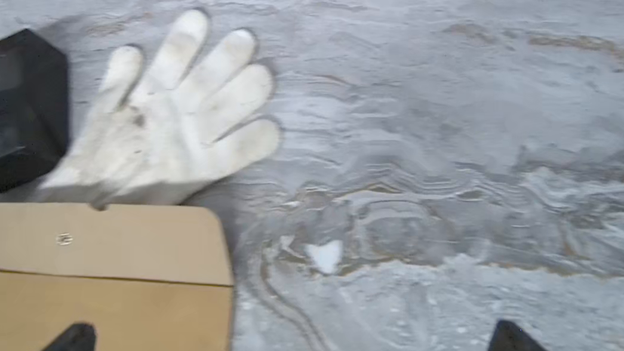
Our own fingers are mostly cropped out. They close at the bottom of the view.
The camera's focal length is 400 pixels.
Quick one: lateral offset from the jaws to the small black box at pixel (x=8, y=142), in mm?
206 left
Estimate depth: the small black box at pixel (x=8, y=142). [mm] Just the number.
285
How far the fingers are from the white glove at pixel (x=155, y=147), in mm? Just the number.
233
